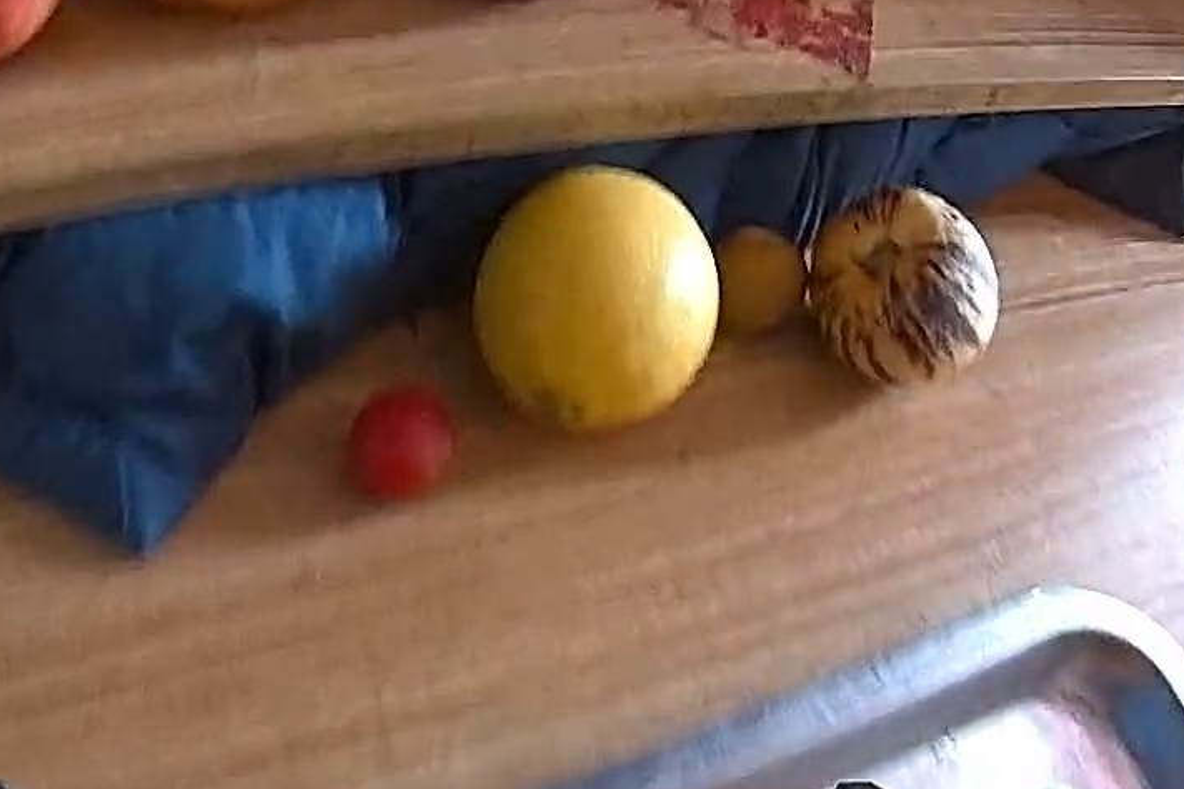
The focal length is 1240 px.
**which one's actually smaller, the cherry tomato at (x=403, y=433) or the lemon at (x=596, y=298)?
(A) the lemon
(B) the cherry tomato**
B

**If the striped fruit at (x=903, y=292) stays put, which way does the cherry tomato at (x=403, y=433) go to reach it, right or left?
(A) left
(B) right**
B

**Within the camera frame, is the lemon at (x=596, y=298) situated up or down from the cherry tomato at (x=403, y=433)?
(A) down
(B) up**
B

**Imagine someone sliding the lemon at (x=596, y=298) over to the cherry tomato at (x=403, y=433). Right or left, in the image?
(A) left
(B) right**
A

